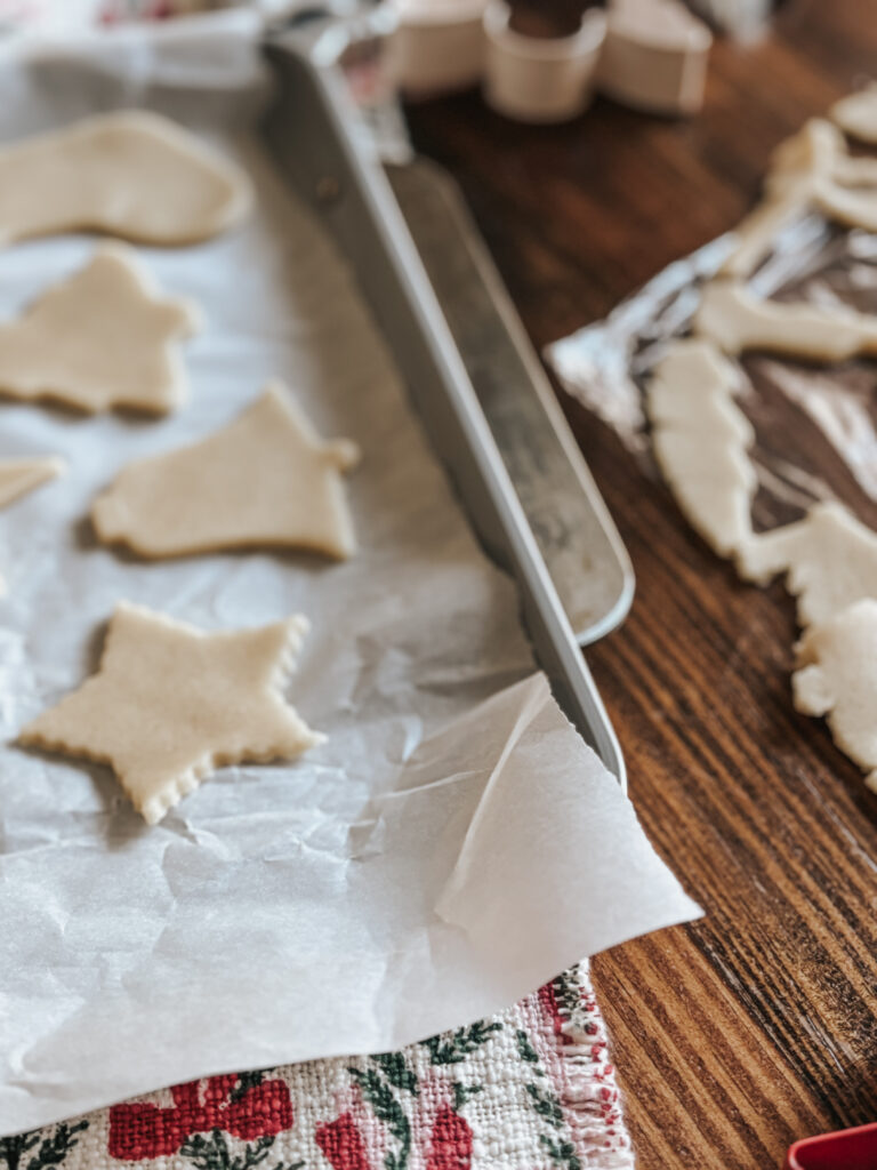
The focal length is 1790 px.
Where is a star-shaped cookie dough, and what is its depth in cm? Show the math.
Position in the image: (178, 704)
Edge pixels: (18, 739), (290, 672)
Size in the image = √((290 - 18)² + (739 - 672)²) = 280 px
Physical size ≈ 7.2 cm
Distance = focal length × physical size / size in the image = 1790 × 7.2 / 280 = 46.0 cm
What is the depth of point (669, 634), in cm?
49.3
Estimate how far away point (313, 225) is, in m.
0.598
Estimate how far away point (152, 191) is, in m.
0.599
